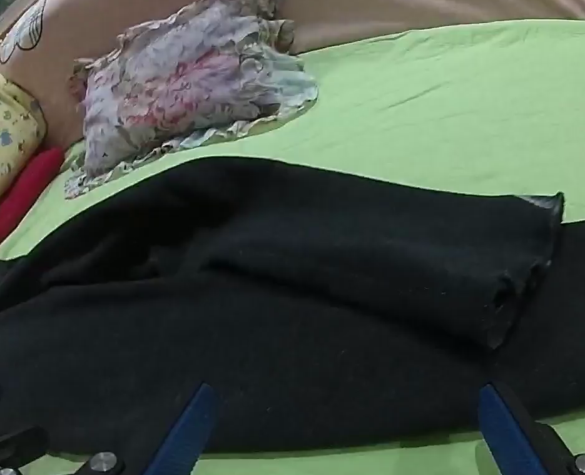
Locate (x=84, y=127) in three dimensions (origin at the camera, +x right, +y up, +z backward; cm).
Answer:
(-37.4, 20.1, -60.0)

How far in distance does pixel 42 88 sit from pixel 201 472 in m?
0.88

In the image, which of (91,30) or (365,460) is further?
(91,30)

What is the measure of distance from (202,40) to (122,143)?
0.20 m

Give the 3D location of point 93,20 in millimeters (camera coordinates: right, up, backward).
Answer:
(-398, 426, -591)

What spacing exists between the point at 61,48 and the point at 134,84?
284 mm

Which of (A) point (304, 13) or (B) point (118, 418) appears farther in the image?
(A) point (304, 13)

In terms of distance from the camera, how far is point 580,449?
103 millimetres

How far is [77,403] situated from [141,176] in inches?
14.94

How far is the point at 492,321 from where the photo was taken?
0.492 ft

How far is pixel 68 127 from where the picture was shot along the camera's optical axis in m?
0.72

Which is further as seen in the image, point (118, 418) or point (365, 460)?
point (118, 418)

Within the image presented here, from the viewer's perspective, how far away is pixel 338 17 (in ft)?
1.82

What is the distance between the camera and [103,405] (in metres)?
0.20

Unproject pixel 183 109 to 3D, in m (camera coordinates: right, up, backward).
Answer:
(-0.165, 0.191, -0.536)

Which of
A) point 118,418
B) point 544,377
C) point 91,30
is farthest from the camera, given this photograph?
point 91,30

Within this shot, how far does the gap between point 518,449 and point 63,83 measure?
35.82 inches

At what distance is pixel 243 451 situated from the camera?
0.527ft

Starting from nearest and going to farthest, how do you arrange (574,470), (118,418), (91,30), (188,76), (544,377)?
(574,470) < (544,377) < (118,418) < (188,76) < (91,30)

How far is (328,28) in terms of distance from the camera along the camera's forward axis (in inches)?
22.25

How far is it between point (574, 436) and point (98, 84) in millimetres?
769

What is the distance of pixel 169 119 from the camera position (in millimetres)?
539

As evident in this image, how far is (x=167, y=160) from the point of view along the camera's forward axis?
536mm
